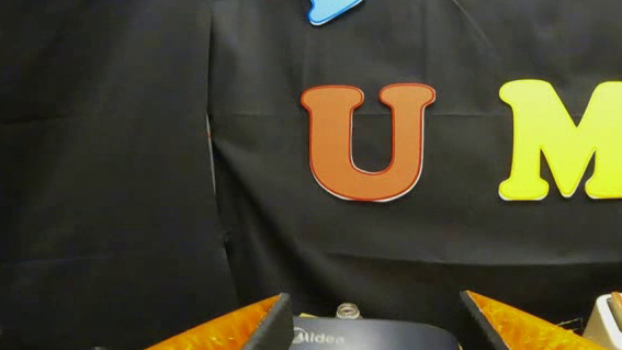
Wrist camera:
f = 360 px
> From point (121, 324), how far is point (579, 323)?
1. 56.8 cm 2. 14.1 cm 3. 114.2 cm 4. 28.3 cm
3
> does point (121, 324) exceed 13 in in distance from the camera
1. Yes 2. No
1
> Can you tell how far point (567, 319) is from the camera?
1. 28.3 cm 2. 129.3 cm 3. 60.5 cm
3
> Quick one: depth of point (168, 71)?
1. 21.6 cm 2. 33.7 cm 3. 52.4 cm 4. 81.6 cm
4
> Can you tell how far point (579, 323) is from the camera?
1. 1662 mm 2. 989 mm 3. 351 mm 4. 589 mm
4
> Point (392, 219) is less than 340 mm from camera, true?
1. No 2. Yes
1
